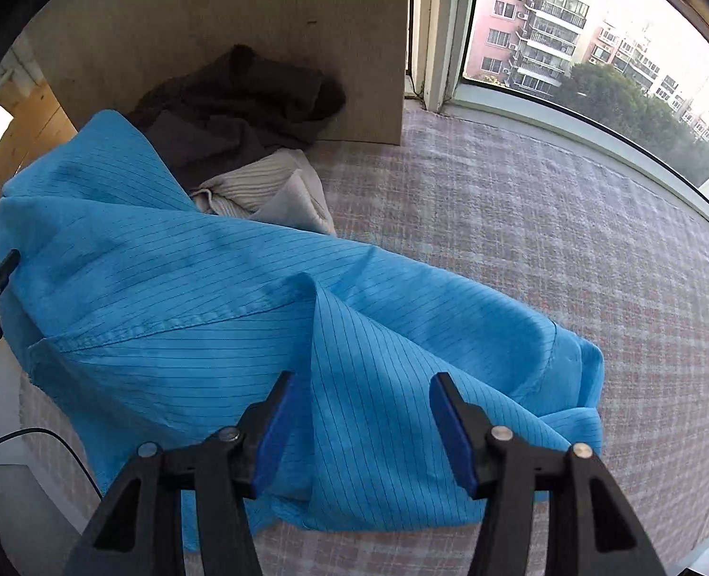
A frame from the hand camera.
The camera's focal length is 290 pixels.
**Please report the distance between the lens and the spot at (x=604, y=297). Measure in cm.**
Estimated at 20.5 centimetres.

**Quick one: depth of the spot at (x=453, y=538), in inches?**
About 6.2 inches.

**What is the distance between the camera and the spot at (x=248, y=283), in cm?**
About 15.5 centimetres.

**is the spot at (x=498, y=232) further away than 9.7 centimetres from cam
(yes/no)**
Yes.

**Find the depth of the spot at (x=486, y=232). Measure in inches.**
The depth is 9.3 inches.

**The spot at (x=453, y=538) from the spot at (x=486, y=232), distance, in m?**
My estimate is 0.265 metres.

